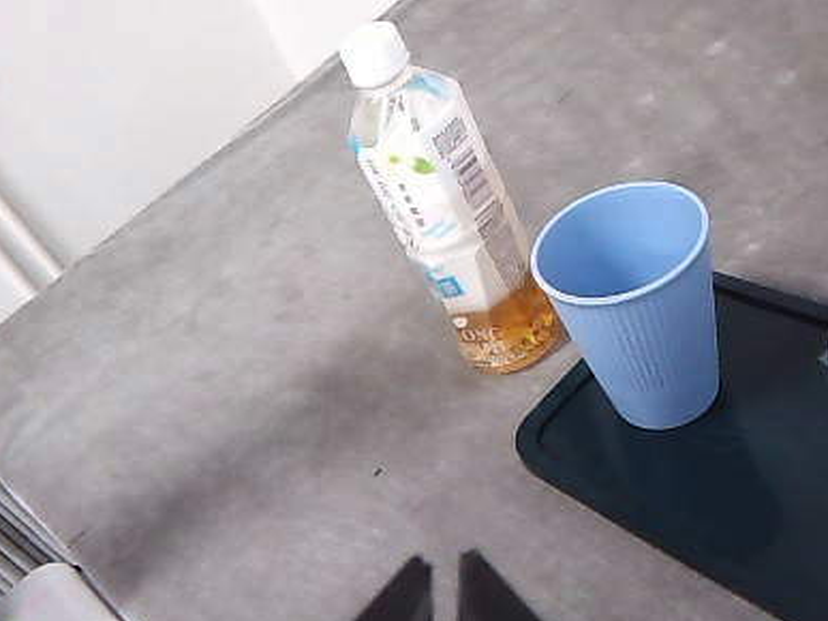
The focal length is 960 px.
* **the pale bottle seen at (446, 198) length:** 209mm
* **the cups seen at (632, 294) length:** 122mm
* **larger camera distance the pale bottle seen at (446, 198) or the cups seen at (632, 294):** the pale bottle
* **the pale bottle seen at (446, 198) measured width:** 63mm
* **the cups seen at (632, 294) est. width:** 75mm
